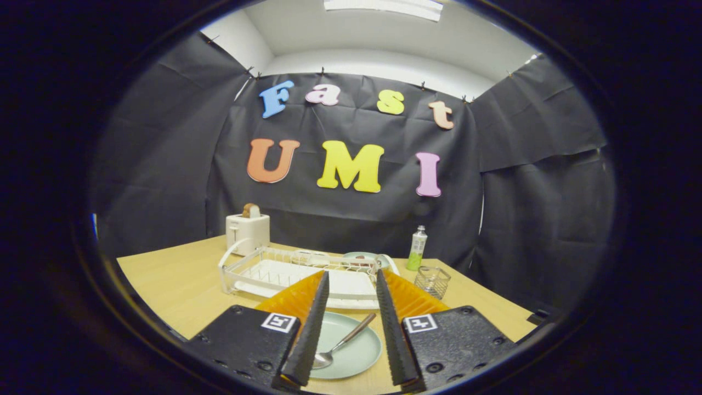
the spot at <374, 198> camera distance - 96 cm
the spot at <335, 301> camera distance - 33 cm
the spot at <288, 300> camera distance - 9 cm
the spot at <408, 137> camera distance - 99 cm
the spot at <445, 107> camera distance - 100 cm
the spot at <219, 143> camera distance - 86 cm
